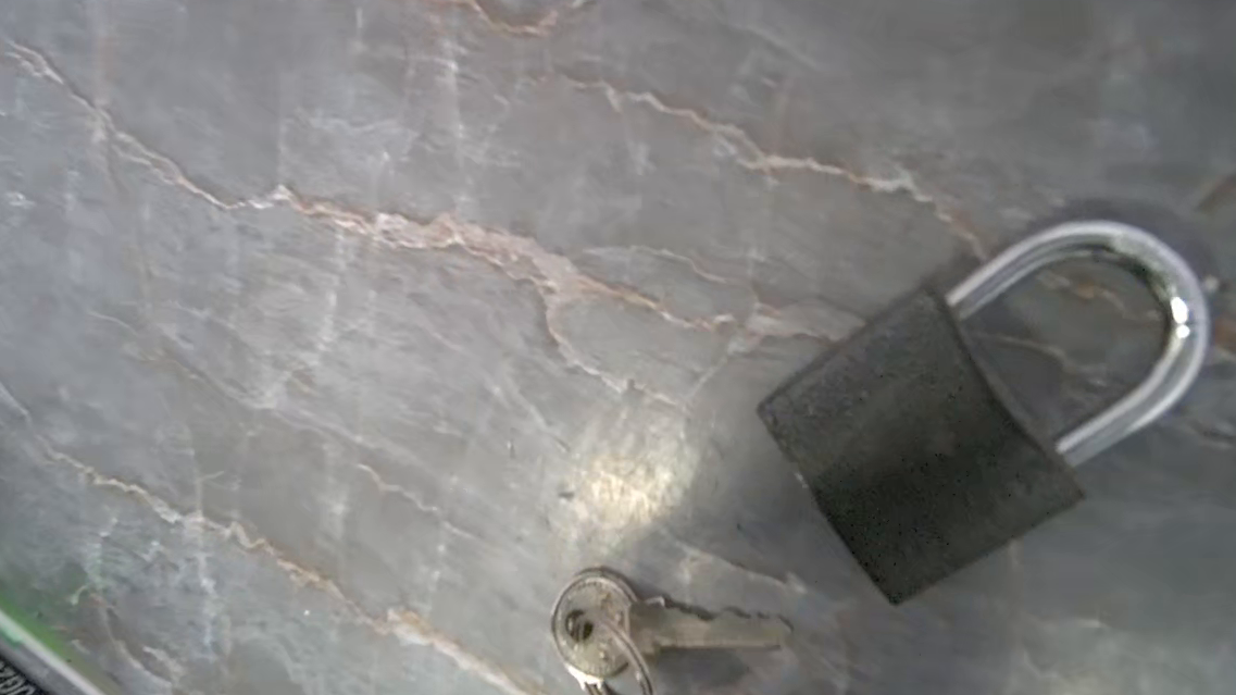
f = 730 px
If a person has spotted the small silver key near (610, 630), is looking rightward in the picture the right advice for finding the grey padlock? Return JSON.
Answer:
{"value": "yes"}
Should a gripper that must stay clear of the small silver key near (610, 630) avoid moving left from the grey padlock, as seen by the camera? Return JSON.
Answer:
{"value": "yes"}
